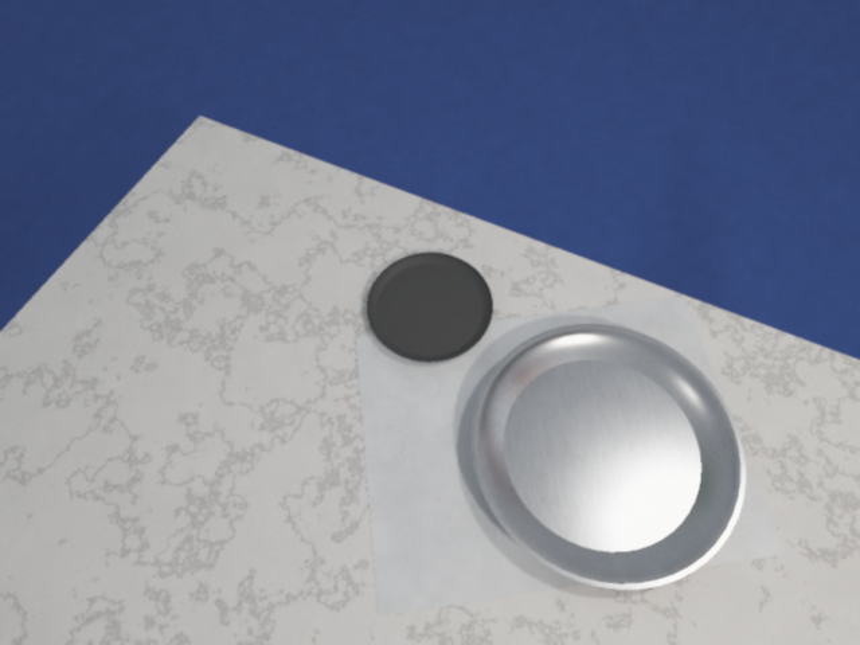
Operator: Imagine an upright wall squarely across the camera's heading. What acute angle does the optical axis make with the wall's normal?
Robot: 62°.
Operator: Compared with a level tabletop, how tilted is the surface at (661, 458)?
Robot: 0°.
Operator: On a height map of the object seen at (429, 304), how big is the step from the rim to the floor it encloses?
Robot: 0.9 cm.
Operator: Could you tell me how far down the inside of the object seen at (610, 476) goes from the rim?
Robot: 2.2 cm.
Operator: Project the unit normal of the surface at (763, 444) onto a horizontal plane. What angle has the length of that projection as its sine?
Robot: 0°.
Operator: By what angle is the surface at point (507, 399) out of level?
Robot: 22°.
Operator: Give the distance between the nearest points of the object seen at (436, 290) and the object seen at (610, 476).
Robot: 4.1 cm.
